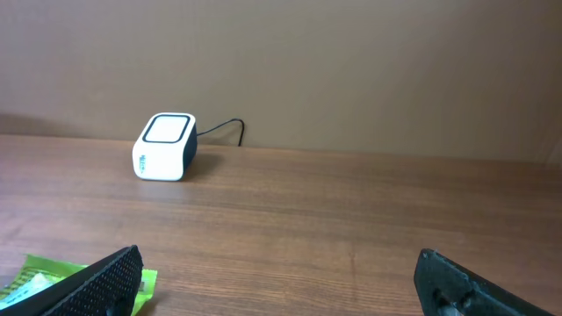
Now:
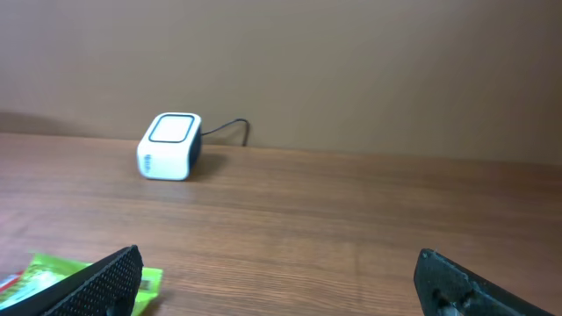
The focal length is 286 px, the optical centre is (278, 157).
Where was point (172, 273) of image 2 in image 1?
[167, 274]
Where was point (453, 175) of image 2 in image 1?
[447, 173]
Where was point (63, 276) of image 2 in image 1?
[57, 277]
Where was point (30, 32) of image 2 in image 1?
[22, 32]
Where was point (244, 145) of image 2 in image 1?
[240, 145]
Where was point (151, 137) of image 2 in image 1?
[146, 137]
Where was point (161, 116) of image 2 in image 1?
[155, 116]
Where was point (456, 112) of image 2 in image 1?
[450, 111]
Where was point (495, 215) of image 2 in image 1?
[489, 213]
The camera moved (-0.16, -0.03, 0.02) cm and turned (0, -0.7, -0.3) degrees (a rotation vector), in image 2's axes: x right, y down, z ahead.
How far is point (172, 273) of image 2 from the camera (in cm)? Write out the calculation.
Match in image 1: (167, 274)
Lens distortion: small
Without the rotation = (167, 274) rotated by (0, 0.7, 0.3) degrees = (170, 273)
Parallax in x = 170 − 172 = -2 px, too small to triangulate
Estimated depth ≈ 31.9 cm
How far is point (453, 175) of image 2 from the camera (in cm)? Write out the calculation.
Match in image 1: (447, 173)
Lens distortion: small
Without the rotation = (447, 173) rotated by (0, 0.7, 0.3) degrees = (452, 174)
Parallax in x = 452 − 453 = -1 px, too small to triangulate
Estimated depth ≈ 53.8 cm
